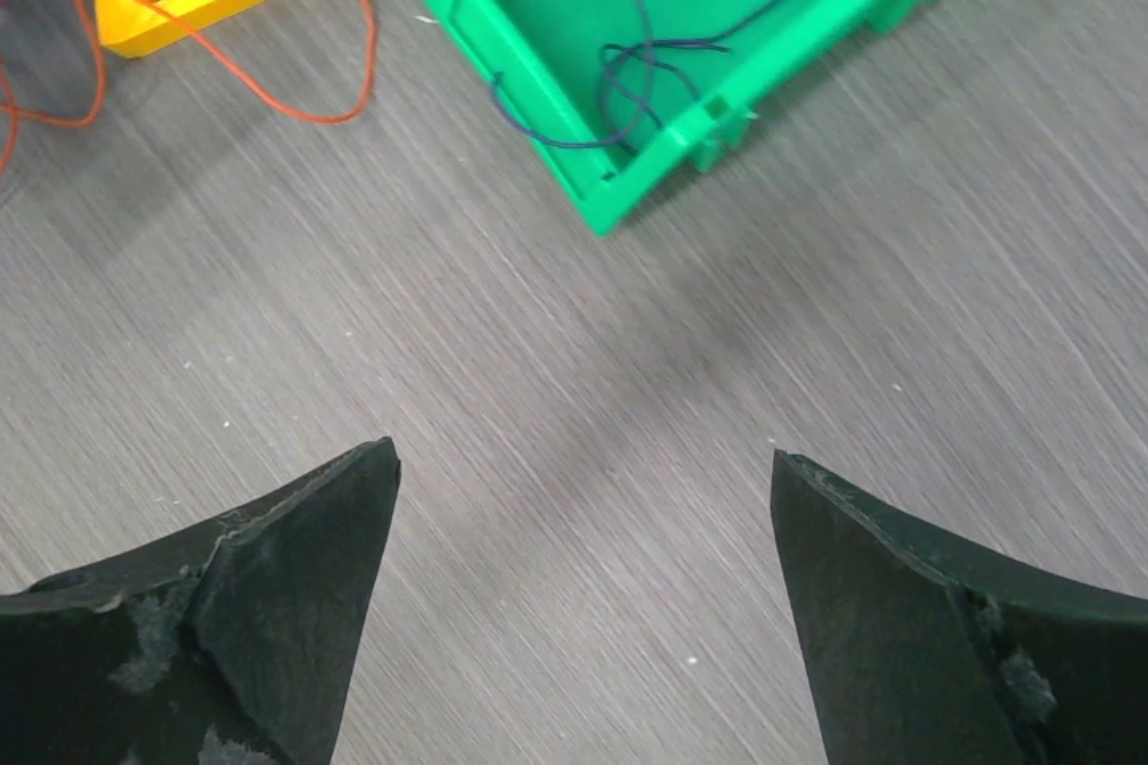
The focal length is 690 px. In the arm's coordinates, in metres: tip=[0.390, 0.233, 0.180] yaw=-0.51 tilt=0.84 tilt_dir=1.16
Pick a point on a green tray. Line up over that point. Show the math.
Green tray: pixel (522, 39)
Spot straight below the gripper: (625, 406)
Error right in the image: about -0.037 m
Error up in the image: about 0.142 m
Image right, in the arm's axes = (cos(yaw), sin(yaw)) = (cos(-0.51), sin(-0.51)) = (0.873, -0.488)
Image up, in the arm's axes = (-sin(yaw), cos(yaw)) = (0.488, 0.873)
Move = error right * image right + error up * image up = -0.037 * (0.873, -0.488) + 0.142 * (0.488, 0.873) = (0.037, 0.142) m
Goal = tip + move = (0.390, 0.233) + (0.037, 0.142) = (0.427, 0.375) m
Distance to move = sqrt(0.037^2 + 0.142^2) = 0.147 m
Lined up already (within 0.02 m)? 0.147 >= 0.02, so no
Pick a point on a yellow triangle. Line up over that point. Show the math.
Yellow triangle: pixel (136, 31)
Spot straight below the gripper: (625, 406)
Error right in the image: about -0.222 m
Error up in the image: about 0.167 m
Image right, in the arm's axes = (cos(yaw), sin(yaw)) = (cos(-0.51), sin(-0.51)) = (0.873, -0.488)
Image up, in the arm's axes = (-sin(yaw), cos(yaw)) = (0.488, 0.873)
Move = error right * image right + error up * image up = -0.222 * (0.873, -0.488) + 0.167 * (0.488, 0.873) = (-0.112, 0.254) m
Goal = tip + move = (0.390, 0.233) + (-0.112, 0.254) = (0.278, 0.487) m
Distance to move = sqrt((-0.112)^2 + 0.254^2) = 0.278 m
Lined up already (within 0.02 m)? 0.278 >= 0.02, so no
